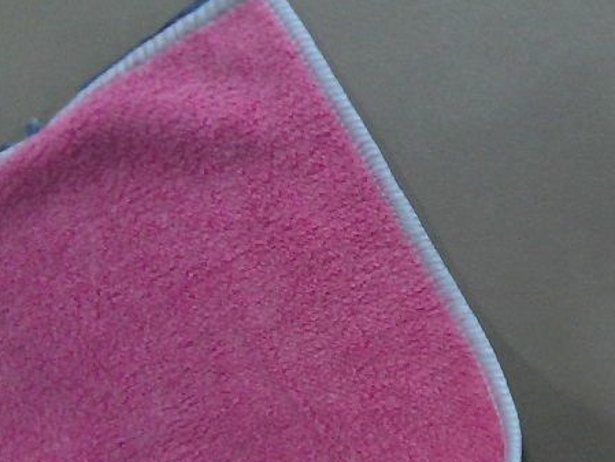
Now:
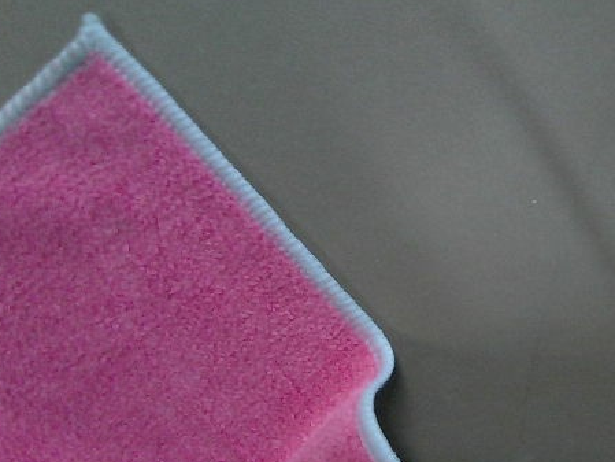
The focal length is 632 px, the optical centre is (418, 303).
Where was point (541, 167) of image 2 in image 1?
out of view
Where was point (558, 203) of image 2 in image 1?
out of view
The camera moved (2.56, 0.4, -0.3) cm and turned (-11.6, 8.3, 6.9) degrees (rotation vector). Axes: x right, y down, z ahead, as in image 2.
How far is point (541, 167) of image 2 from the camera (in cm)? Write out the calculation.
Same point in image 1: out of view, so can't triangulate
Estimated depth ≈ 20.1 cm
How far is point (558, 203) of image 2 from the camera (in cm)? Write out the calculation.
Same point in image 1: out of view, so can't triangulate
Estimated depth ≈ 20.4 cm
